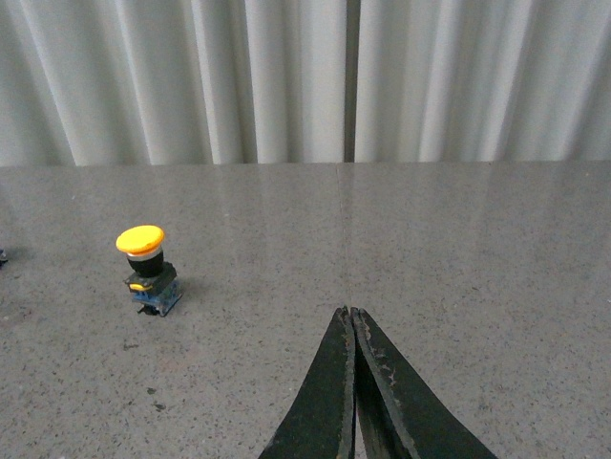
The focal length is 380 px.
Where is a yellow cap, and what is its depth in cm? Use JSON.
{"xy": [143, 239], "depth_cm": 31.8}
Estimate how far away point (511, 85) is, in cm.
62.8
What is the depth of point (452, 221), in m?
0.498
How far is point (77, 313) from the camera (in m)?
0.352
